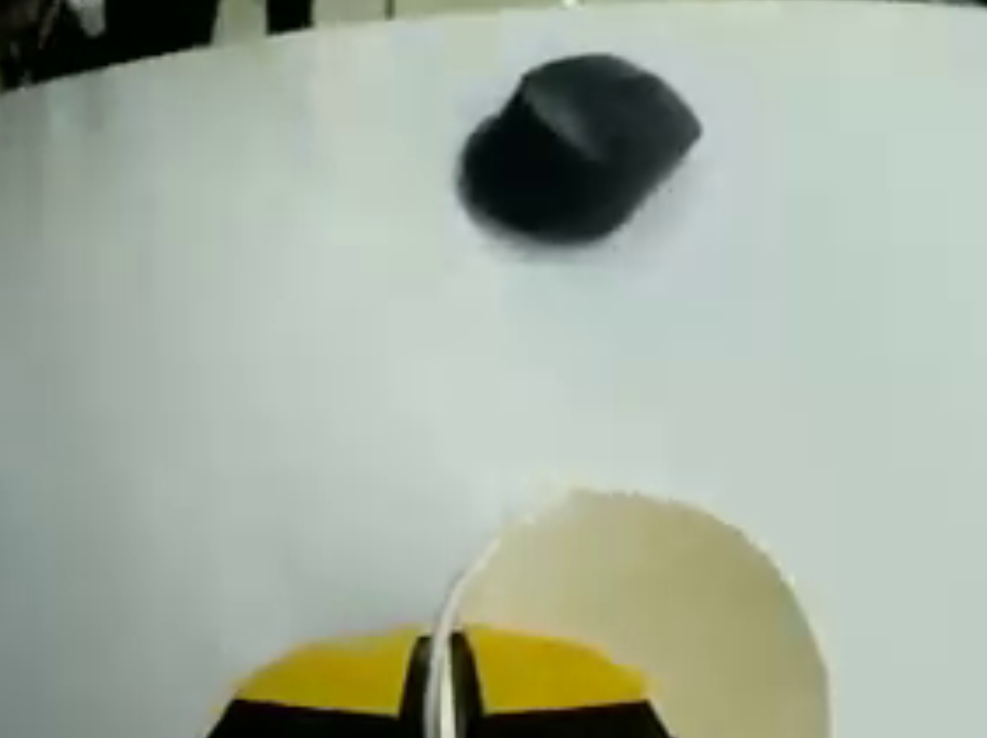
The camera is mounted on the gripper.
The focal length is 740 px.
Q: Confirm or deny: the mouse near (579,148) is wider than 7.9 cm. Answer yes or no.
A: no
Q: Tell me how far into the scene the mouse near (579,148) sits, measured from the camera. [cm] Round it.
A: 23 cm or so.
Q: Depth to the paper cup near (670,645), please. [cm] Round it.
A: Looks like 11 cm.
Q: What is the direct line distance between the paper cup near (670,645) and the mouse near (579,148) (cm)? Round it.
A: They're about 16 cm apart.
